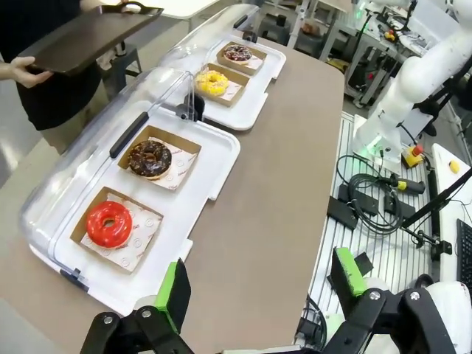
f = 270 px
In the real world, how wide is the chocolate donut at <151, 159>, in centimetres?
9.5 centimetres

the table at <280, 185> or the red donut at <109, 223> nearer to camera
the red donut

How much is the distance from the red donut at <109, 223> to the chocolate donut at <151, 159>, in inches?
6.4 inches

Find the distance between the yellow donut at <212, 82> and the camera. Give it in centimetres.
71.2 centimetres

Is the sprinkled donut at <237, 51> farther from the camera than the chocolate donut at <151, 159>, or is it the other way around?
the sprinkled donut

